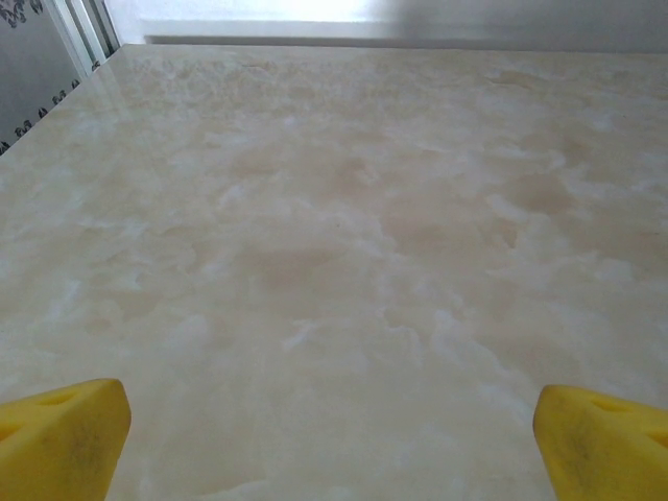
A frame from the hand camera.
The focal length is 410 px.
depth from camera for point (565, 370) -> Its depth is about 164 millimeters.
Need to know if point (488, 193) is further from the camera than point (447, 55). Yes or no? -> No.
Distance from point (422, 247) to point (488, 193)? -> They're about 62 millimeters apart.
